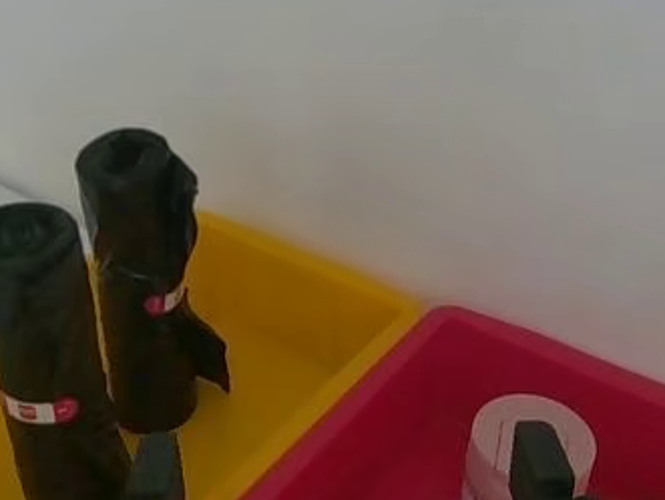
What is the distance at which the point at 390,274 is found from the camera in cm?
44.4

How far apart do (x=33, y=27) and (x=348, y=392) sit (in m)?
0.36

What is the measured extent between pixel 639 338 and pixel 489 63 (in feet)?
0.48

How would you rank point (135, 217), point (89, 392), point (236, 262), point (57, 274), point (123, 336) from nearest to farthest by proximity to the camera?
1. point (57, 274)
2. point (89, 392)
3. point (135, 217)
4. point (123, 336)
5. point (236, 262)

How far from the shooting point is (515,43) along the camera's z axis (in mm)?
348

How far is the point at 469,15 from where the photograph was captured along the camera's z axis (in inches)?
13.93

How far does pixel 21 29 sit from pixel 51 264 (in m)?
0.34

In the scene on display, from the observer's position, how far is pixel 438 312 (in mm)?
409

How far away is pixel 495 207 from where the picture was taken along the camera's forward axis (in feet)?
1.27

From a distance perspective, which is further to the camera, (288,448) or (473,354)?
(473,354)

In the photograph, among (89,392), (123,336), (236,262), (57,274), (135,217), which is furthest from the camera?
(236,262)

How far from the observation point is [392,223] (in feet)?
1.41

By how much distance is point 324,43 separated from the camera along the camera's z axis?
40.6 cm

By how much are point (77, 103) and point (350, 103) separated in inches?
9.15

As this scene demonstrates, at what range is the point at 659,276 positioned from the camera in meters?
0.35

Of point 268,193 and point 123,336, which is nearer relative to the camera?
point 123,336

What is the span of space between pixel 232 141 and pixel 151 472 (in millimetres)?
336

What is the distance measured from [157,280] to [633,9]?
231 mm

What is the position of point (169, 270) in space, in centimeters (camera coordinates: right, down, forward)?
(-7.5, 0.9, 36.3)

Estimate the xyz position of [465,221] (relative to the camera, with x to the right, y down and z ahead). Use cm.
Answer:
(6.7, -1.4, 40.1)

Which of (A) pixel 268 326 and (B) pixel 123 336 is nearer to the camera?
(B) pixel 123 336

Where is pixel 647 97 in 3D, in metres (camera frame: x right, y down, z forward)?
(0.128, -0.062, 0.324)

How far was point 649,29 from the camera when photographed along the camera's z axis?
0.31m
